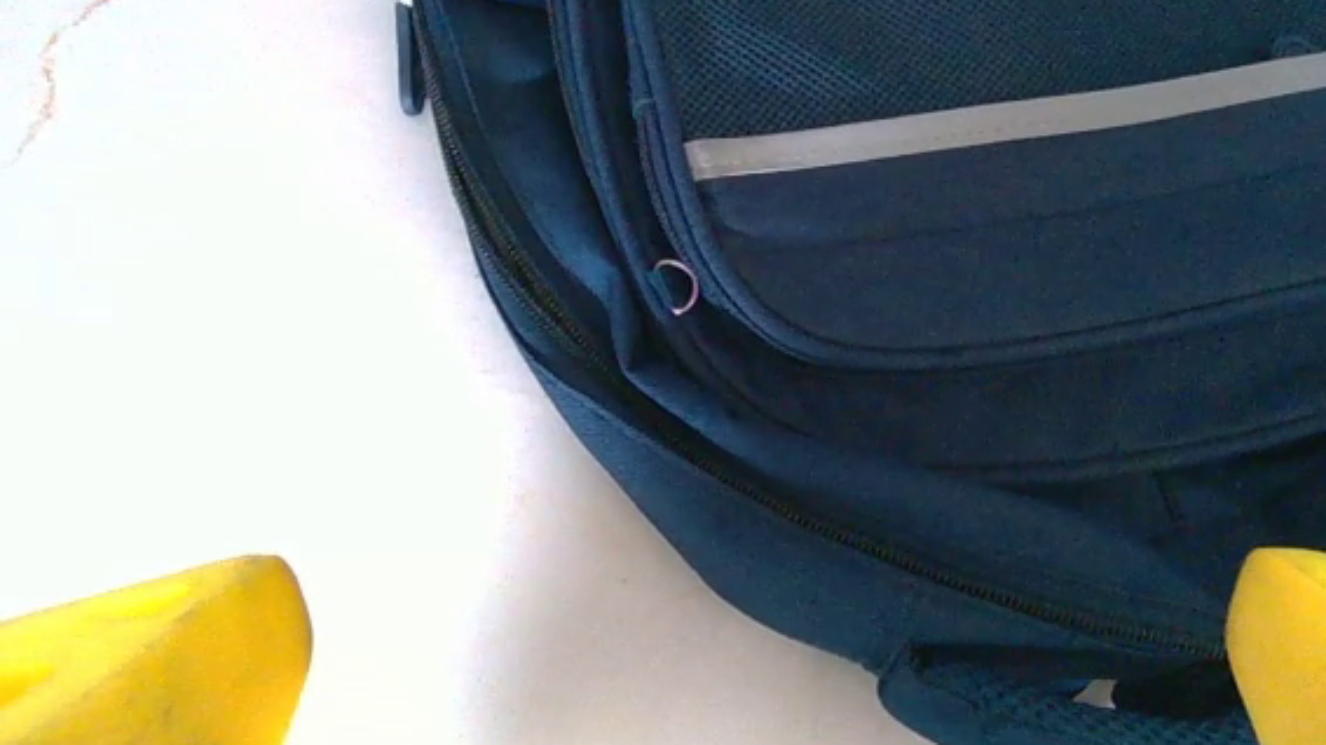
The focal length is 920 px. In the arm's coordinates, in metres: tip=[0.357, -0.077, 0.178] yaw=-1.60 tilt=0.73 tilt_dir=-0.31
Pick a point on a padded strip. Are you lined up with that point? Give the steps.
Padded strip: pixel (1031, 718)
Where the gripper would land if it went straight down: (622, 536)
Error right in the picture ≈ 0.080 m
Error up in the picture ≈ -0.036 m
Picture right, in the arm's axes = (cos(yaw), sin(yaw)) = (cos(-1.60), sin(-1.60)) = (-0.029, -1.000)
Picture up, in the arm's axes = (-sin(yaw), cos(yaw)) = (1.000, -0.029)
Move = error right * picture right + error up * picture up = 0.080 * (-0.029, -1.000) + (-0.036) * (1.000, -0.029) = (-0.038, -0.079) m
Target = tip + move = (0.357, -0.077) + (-0.038, -0.079) = (0.319, -0.156) m
Length of the move = sqrt((-0.038)^2 + (-0.079)^2) = 0.088 m
Lined up (within 0.02 m)? 0.088 >= 0.02, so no
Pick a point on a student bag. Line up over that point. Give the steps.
Student bag: pixel (1055, 167)
Where the gripper would land if it went straight down: (622, 536)
Error right in the picture ≈ 0.098 m
Error up in the picture ≈ 0.088 m
Picture right, in the arm's axes = (cos(yaw), sin(yaw)) = (cos(-1.60), sin(-1.60)) = (-0.029, -1.000)
Picture up, in the arm's axes = (-sin(yaw), cos(yaw)) = (1.000, -0.029)
Move = error right * picture right + error up * picture up = 0.098 * (-0.029, -1.000) + 0.088 * (1.000, -0.029) = (0.085, -0.101) m
Target = tip + move = (0.357, -0.077) + (0.085, -0.101) = (0.442, -0.178) m
Length of the move = sqrt(0.085^2 + (-0.101)^2) = 0.132 m
Lined up before moving (within 0.02 m)? 0.132 >= 0.02, so no
